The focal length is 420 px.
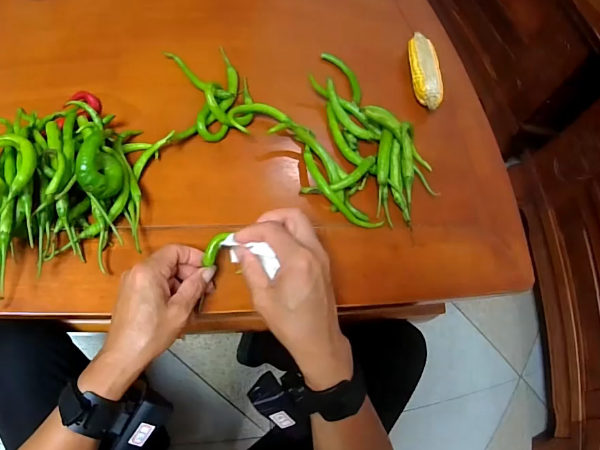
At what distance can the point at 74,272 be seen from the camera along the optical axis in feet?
1.152

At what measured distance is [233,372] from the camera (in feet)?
2.849

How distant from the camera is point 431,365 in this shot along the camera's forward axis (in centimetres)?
104.4

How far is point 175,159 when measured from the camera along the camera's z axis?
0.423 metres

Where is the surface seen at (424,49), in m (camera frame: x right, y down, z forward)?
(0.202, -0.256, 0.572)

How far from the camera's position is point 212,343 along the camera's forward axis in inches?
35.25

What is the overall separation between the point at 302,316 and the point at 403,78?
0.416m

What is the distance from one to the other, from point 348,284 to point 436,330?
2.507 ft

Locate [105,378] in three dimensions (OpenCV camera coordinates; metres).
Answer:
(-0.143, 0.118, 0.278)

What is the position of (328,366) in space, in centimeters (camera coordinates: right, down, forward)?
(2.6, 11.1, 32.2)

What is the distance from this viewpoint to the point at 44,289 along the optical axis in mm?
337

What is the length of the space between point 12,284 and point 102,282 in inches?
3.72

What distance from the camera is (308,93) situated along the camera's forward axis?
1.652ft

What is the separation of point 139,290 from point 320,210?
0.716ft

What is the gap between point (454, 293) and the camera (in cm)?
49.1

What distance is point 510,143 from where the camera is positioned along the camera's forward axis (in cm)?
131.1
